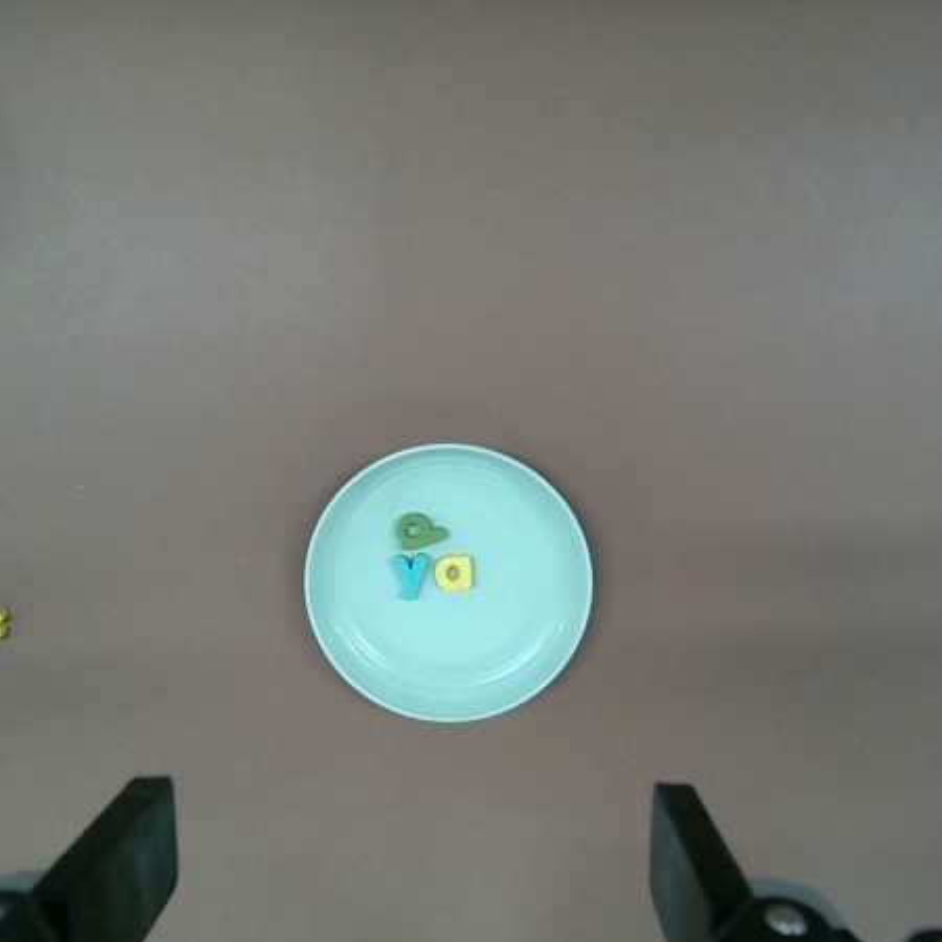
1. Robot, is the blue plate near (457, 622) under 40 inches from your finger tips? True or false?
true
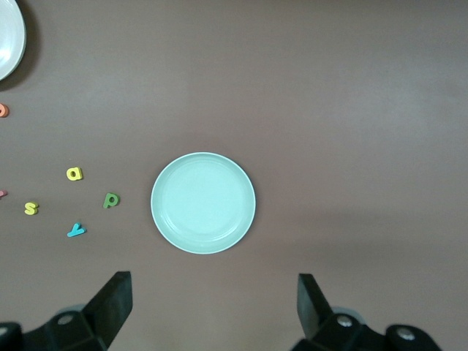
2. Robot, is the blue plate near (202, 195) under 30 inches from your finger tips? True or false?
true
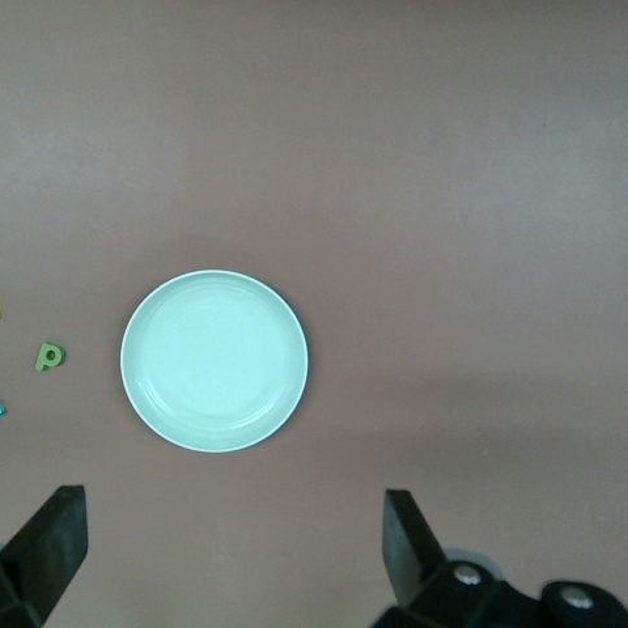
3. Robot, is the blue plate near (212, 346) under 8 inches from your finger tips? True or false?
false
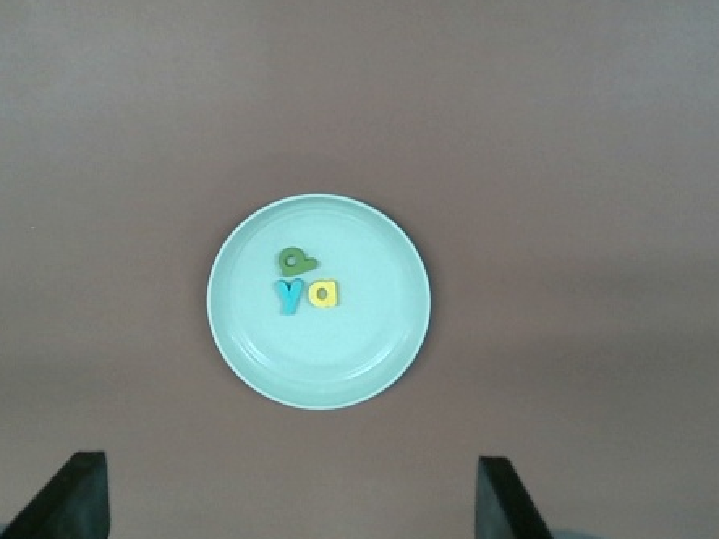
4. Robot, is the blue plate near (319, 280) under 30 inches from your finger tips? True or false?
true
